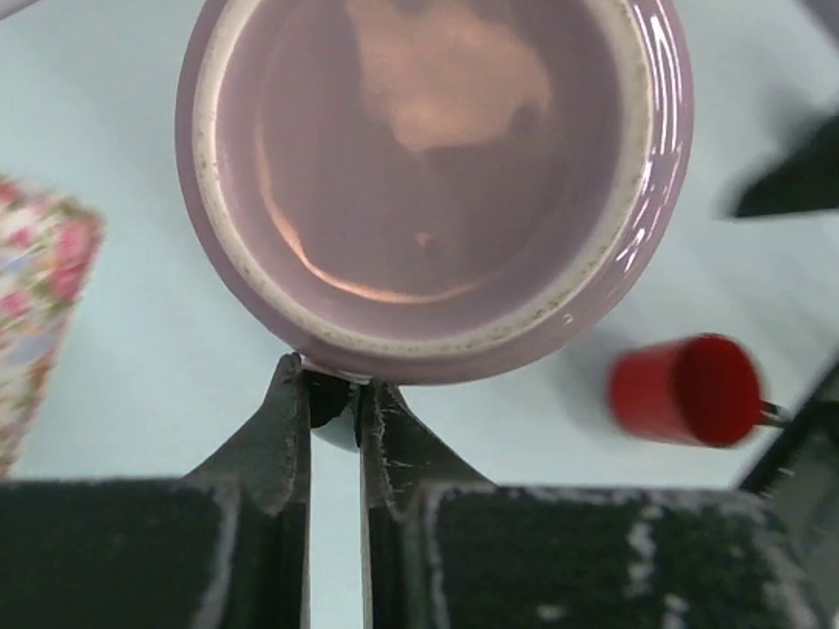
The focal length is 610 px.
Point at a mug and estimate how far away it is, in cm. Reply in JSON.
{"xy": [434, 116], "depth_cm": 11.9}
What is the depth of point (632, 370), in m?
0.503
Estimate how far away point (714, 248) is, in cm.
59.2
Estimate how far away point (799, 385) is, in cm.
58.4
